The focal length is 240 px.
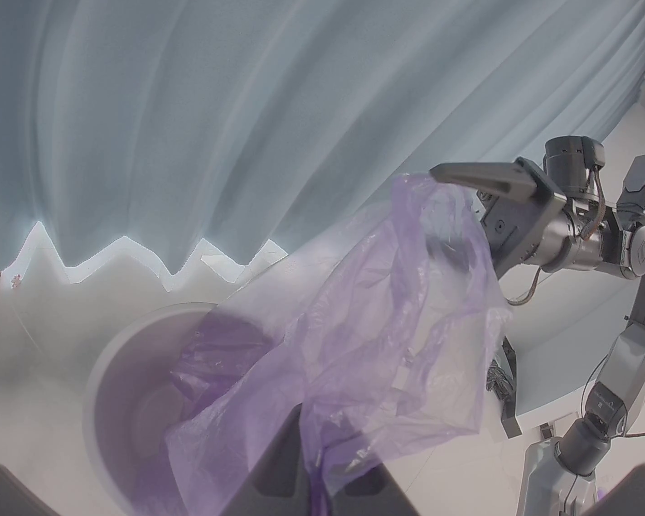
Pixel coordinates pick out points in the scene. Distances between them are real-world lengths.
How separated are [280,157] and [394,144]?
0.844 feet

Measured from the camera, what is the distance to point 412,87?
415 millimetres

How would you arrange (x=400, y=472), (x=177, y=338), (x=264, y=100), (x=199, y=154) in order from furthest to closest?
1. (x=400, y=472)
2. (x=264, y=100)
3. (x=199, y=154)
4. (x=177, y=338)

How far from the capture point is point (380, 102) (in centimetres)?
43.5

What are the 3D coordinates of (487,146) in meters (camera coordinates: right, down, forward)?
(0.535, -0.375, 0.643)

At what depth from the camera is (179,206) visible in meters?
0.333

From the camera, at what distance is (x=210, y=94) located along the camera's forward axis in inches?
9.60

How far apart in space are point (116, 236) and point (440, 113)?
28.54 inches

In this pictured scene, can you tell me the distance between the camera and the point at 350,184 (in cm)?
54.5

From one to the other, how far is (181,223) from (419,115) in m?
0.513

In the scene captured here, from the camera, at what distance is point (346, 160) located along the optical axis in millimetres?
511

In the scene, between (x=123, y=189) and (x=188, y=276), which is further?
(x=188, y=276)

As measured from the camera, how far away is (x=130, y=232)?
1.246ft

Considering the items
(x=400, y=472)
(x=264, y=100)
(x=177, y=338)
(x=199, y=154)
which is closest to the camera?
(x=177, y=338)

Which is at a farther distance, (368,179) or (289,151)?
(368,179)

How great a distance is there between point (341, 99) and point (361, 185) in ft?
0.747

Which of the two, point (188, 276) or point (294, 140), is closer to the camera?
point (294, 140)

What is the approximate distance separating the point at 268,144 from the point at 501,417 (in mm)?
1779

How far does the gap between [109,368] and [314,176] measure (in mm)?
510

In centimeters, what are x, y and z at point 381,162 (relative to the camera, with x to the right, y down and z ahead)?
(13.3, -21.7, 51.2)

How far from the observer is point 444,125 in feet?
1.802

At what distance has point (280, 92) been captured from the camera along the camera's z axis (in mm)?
346

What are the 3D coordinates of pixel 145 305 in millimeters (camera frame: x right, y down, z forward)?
(-356, 88, 393)
